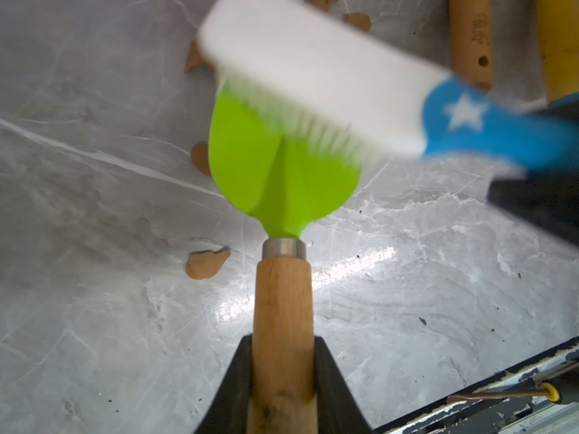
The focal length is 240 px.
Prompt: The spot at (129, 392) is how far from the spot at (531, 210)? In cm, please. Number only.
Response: 24.5

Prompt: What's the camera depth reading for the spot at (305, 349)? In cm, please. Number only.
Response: 7.7

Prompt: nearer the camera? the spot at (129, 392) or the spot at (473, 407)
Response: spot at (129, 392)

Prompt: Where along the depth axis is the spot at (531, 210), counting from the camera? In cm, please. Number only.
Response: 7.6

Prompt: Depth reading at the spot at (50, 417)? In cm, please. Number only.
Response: 16.4

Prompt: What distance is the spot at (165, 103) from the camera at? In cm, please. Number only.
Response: 15.5

